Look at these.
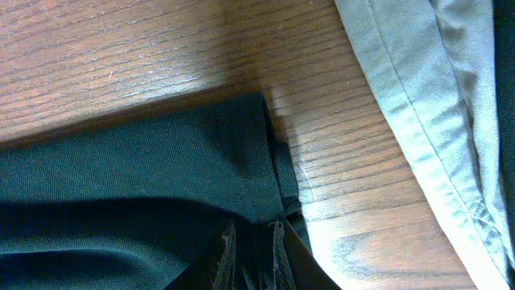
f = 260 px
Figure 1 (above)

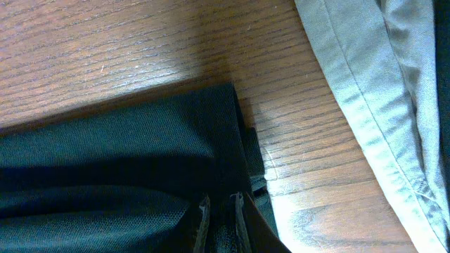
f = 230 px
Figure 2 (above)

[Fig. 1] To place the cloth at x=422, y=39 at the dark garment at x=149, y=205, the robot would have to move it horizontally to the left in the image.
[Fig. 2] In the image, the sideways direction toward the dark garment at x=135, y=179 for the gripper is left.
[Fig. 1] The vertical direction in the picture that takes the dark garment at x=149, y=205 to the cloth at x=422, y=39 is up.
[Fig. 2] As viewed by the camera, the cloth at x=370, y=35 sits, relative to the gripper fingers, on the right.
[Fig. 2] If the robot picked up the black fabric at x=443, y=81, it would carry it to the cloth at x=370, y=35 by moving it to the left in the frame.
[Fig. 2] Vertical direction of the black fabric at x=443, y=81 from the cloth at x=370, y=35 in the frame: down
